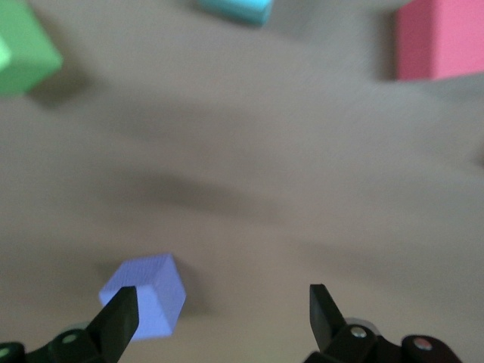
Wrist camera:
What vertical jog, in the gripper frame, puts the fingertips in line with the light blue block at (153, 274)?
down: 5.1 cm
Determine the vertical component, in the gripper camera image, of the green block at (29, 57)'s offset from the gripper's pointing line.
up: 15.5 cm
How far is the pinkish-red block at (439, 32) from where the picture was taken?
19.6 cm
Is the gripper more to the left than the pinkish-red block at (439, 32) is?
yes
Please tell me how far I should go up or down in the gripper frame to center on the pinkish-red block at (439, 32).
up: 15.7 cm
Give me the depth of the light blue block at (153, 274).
30.3 cm
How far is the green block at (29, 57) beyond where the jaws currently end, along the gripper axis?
10.0 cm
